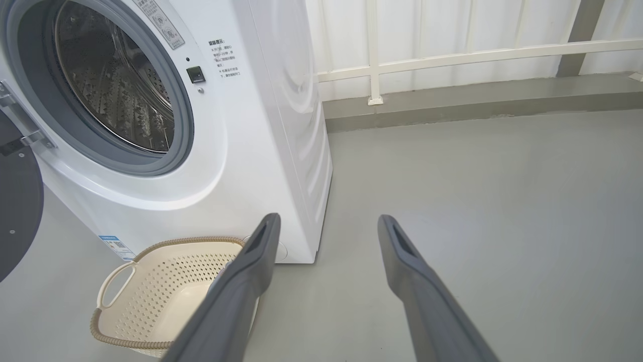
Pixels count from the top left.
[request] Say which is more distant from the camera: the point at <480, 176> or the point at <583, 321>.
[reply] the point at <480, 176>
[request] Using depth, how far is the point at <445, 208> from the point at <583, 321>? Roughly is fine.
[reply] about 0.33 meters
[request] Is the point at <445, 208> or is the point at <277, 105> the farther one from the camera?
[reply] the point at <445, 208>
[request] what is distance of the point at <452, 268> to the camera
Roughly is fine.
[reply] about 0.52 meters
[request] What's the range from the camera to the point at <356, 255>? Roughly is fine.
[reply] about 0.59 meters
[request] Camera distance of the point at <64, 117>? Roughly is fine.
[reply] about 0.45 meters
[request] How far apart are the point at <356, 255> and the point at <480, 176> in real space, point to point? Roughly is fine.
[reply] about 0.46 meters
